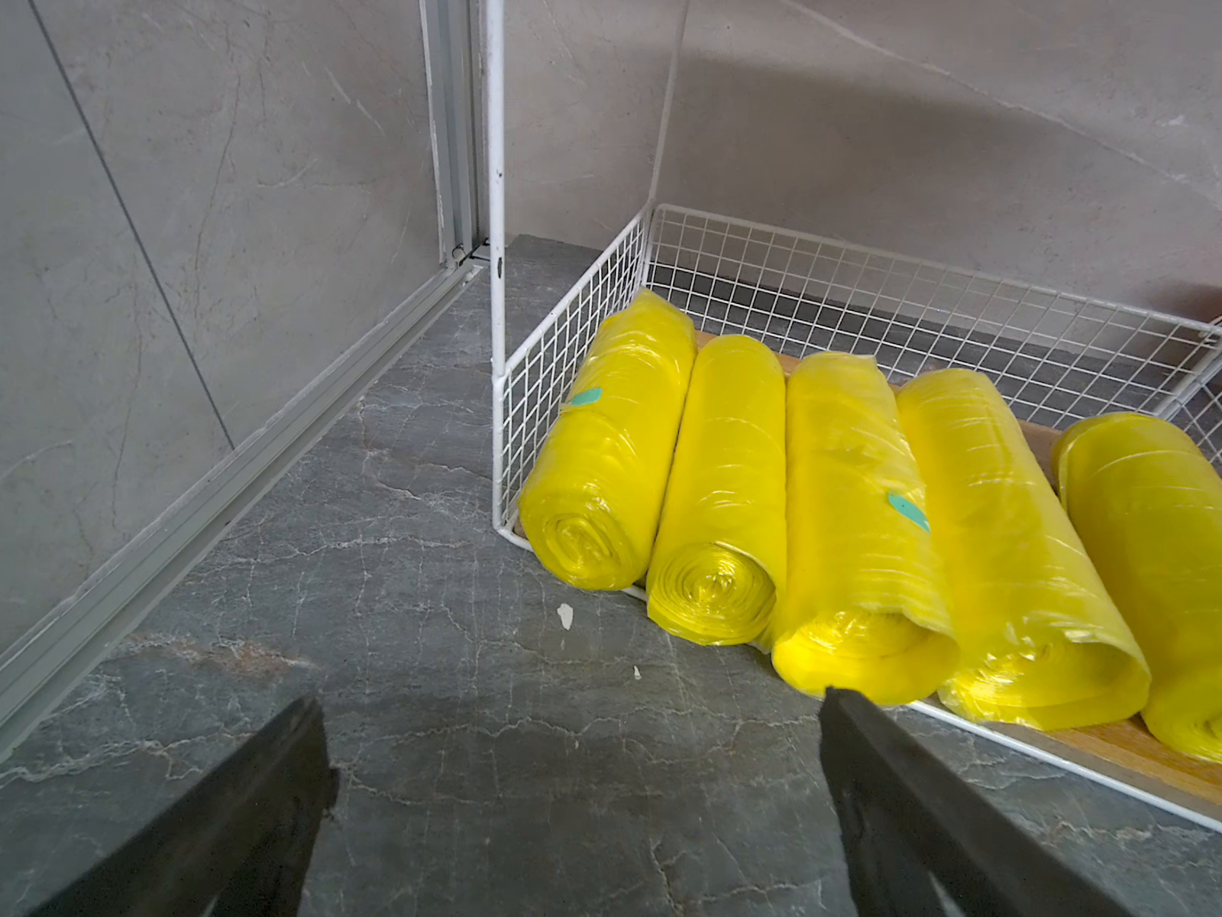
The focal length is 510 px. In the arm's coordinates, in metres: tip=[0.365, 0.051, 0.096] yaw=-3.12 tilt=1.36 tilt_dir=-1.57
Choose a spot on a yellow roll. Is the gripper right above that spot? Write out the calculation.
Yellow roll: at (1053, 670)
Going straight down, the gripper lands at: (552, 864)
Offset right in the image: about 0.158 m
Offset up in the image: about 0.041 m
Image right, in the arm's axes = (cos(yaw), sin(yaw)) = (cos(-3.12), sin(-3.12)) = (-1.000, -0.022)
Image up, in the arm's axes = (-sin(yaw), cos(yaw)) = (0.022, -1.000)
Move = offset right * image right + offset up * image up = 0.158 * (-1.000, -0.022) + 0.041 * (0.022, -1.000) = (-0.157, -0.044) m
New position = tip + move = (0.365, 0.051) + (-0.157, -0.044) = (0.208, 0.007) m
Distance to move = sqrt((-0.157)^2 + (-0.044)^2) = 0.163 m
Lined up (within 0.02 m)? 0.163 >= 0.02, so no
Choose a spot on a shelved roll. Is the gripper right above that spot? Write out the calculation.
Shelved roll: at (717, 571)
Going straight down, the gripper lands at: (552, 864)
Offset right in the image: about 0.050 m
Offset up in the image: about 0.064 m
Image right, in the arm's axes = (cos(yaw), sin(yaw)) = (cos(-3.12), sin(-3.12)) = (-1.000, -0.022)
Image up, in the arm's axes = (-sin(yaw), cos(yaw)) = (0.022, -1.000)
Move = offset right * image right + offset up * image up = 0.050 * (-1.000, -0.022) + 0.064 * (0.022, -1.000) = (-0.049, -0.065) m
New position = tip + move = (0.365, 0.051) + (-0.049, -0.065) = (0.316, -0.014) m
Distance to move = sqrt((-0.049)^2 + (-0.065)^2) = 0.081 m
Lined up (within 0.02 m)? 0.081 >= 0.02, so no
